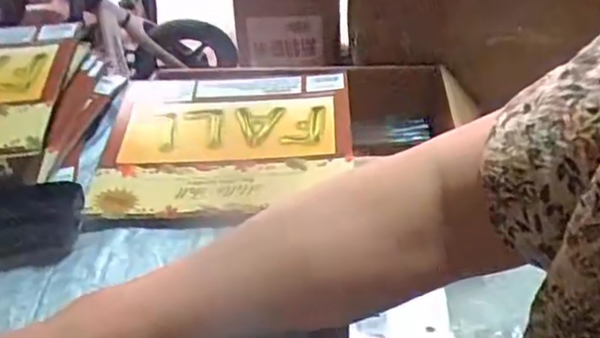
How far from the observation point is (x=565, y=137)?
281 mm

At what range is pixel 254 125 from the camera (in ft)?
1.648

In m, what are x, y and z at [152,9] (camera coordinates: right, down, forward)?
(-0.457, -0.494, 1.934)

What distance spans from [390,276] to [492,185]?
0.075 metres

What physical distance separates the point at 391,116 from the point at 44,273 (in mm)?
1142

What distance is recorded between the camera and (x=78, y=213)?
17.40 inches

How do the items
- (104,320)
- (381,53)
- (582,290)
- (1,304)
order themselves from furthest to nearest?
(381,53) → (1,304) → (104,320) → (582,290)

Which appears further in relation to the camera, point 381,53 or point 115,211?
point 381,53

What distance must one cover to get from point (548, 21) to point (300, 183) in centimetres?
119.4

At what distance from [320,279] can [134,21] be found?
139.2 centimetres

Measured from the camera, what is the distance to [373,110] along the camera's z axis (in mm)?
1447

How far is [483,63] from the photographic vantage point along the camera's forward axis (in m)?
1.610

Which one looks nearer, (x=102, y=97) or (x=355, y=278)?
(x=355, y=278)

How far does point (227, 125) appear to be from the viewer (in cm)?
50.7

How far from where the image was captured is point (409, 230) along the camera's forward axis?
33.2 cm

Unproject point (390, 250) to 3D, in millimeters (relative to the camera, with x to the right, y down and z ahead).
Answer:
(49, 44, 335)

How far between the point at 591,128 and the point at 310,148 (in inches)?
9.30

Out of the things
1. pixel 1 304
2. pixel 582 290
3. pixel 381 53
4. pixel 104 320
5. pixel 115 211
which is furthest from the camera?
pixel 381 53

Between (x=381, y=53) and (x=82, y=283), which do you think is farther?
(x=381, y=53)

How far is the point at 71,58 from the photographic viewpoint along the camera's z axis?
0.542 m

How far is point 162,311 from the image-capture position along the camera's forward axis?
0.322 meters

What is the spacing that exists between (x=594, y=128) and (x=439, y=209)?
89 millimetres

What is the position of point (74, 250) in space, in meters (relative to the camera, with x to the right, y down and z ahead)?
(-0.158, 0.057, 0.435)
